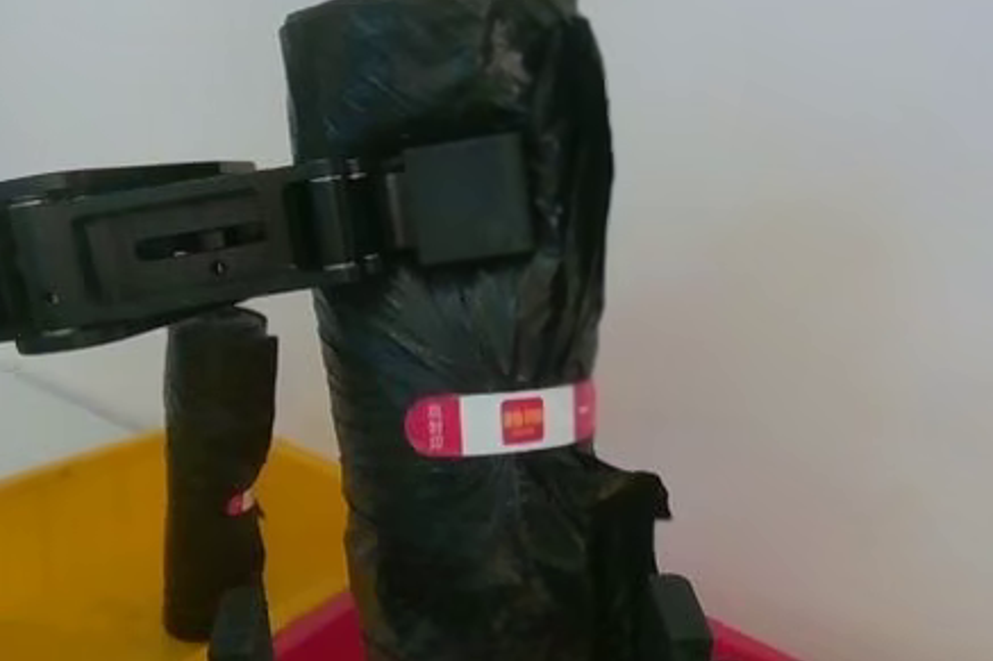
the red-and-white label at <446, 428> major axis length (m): 0.03
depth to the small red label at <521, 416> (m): 0.15
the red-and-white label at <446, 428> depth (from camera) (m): 0.15
